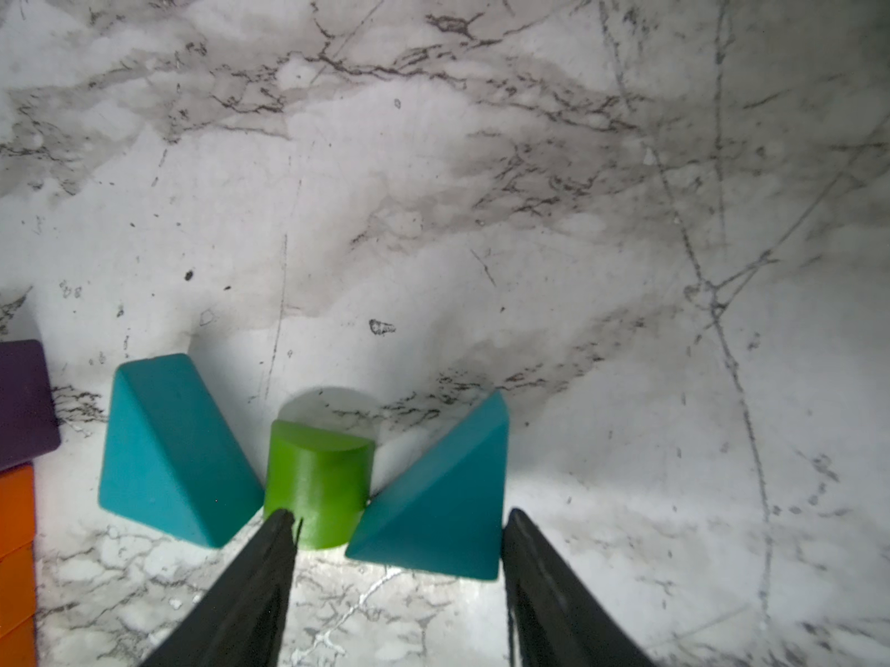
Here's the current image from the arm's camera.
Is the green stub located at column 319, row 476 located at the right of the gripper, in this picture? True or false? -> False.
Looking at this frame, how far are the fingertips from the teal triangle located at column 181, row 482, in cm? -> Estimated at 6.6 centimetres.
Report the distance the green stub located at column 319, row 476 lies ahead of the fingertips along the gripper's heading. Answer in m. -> Still 0.020 metres.
